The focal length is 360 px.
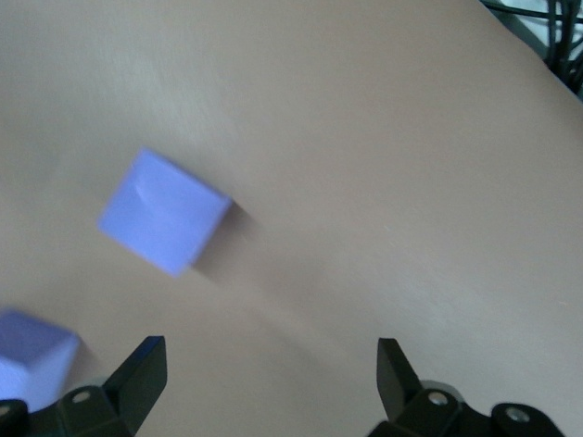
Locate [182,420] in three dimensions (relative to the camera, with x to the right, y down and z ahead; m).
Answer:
(-0.093, 0.172, 0.301)

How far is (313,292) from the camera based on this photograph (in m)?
0.300

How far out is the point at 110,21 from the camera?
27.8cm

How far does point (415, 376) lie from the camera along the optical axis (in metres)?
0.119

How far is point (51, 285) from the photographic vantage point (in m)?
0.288

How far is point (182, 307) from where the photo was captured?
0.968ft

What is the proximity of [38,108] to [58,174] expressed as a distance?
52 mm

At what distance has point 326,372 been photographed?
30.6cm

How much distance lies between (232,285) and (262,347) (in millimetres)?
59

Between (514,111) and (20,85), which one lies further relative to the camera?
(514,111)

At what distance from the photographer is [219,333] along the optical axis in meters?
0.298

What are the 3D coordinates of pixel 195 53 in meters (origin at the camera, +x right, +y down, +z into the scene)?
(-0.076, -0.130, 0.283)

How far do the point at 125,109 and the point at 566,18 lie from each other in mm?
353

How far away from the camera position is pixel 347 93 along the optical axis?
0.957 ft

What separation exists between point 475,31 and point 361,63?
99 mm

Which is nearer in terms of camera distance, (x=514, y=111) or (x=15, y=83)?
(x=15, y=83)

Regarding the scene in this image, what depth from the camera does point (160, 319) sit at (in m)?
0.294

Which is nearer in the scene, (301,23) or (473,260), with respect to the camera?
(301,23)

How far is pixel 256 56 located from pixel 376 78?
0.099m

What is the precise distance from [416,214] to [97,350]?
11.32 inches

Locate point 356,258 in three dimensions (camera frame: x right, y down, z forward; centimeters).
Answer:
(5.4, 3.4, 30.0)
